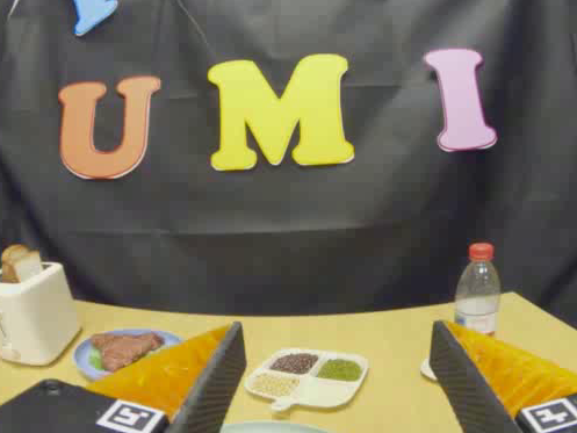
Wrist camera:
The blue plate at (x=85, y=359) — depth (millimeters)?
About 510 millimeters.

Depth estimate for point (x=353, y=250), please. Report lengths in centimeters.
It's roughly 89.5 centimeters from the lens.

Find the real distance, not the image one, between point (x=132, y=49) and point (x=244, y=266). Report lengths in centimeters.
Roughly 72.3 centimeters in a straight line.

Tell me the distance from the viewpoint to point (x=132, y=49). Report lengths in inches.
It's about 34.0 inches away.

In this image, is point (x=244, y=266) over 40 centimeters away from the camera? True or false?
True

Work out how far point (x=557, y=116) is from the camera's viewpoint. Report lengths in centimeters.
77.7 centimeters from the camera.

